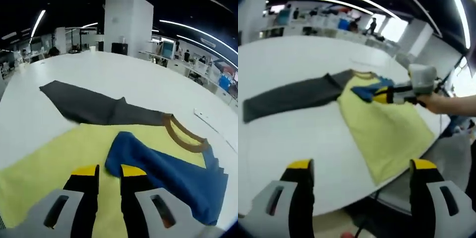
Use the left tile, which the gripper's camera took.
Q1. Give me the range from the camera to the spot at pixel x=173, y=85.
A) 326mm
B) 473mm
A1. B)

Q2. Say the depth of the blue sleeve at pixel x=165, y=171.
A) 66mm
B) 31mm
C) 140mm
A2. C)

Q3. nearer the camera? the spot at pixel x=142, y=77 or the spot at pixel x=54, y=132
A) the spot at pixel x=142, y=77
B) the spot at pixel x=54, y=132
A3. B)

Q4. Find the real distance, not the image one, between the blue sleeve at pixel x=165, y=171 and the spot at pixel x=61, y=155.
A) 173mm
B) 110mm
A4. A)

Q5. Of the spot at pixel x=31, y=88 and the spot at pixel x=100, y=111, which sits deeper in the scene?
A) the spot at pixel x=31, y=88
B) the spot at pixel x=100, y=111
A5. A)

